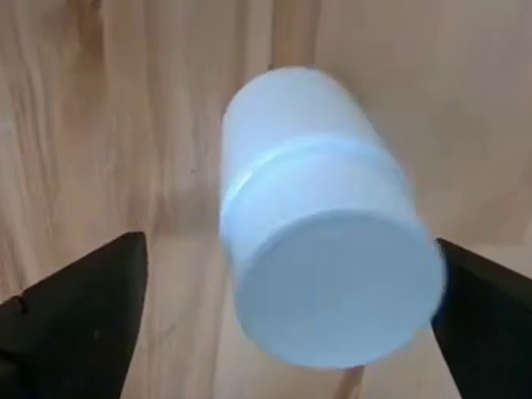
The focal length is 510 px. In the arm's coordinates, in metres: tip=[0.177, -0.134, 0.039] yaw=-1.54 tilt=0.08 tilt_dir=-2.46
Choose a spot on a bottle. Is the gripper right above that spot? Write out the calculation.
Bottle: pixel (327, 257)
Spot straight below the gripper: (291, 263)
Error right in the picture ≈ 0.003 m
Error up in the picture ≈ 0.012 m
Picture right, in the arm's axes = (cos(yaw), sin(yaw)) = (cos(-1.54), sin(-1.54)) = (0.031, -1.000)
Picture up, in the arm's axes = (-sin(yaw), cos(yaw)) = (1.000, 0.031)
Move = error right × picture right + error up × picture up = 0.003 × (0.031, -1.000) + 0.012 × (1.000, 0.031) = (0.012, -0.003) m
New position = tip + move = (0.177, -0.134) + (0.012, -0.003) = (0.189, -0.137) m
Distance to move = √(0.012² + (-0.003)²) = 0.012 m
Lined up (within 0.02 m)? 0.012 < 0.02, so yes
